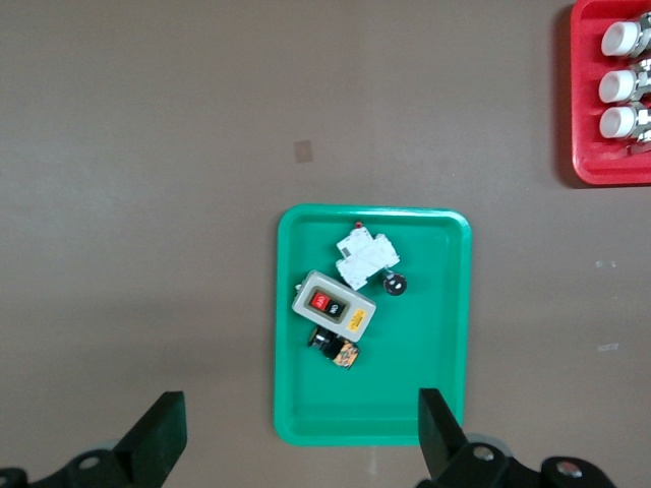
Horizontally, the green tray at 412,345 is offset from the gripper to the right.
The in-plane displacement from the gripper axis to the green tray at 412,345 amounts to 13.0 cm right and 11.1 cm down.
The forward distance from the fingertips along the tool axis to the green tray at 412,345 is 39.3 cm.
